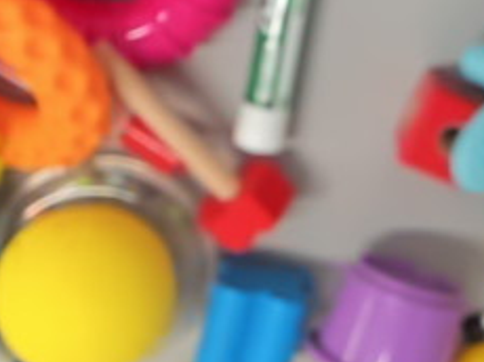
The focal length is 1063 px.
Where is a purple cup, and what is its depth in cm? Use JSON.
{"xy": [392, 325], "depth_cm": 38.6}
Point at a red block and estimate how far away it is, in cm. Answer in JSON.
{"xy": [434, 125], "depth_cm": 37.9}
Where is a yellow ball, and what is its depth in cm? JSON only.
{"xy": [83, 287], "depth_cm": 36.3}
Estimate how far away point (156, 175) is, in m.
0.403
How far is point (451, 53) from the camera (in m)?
0.401
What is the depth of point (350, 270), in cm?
40.1
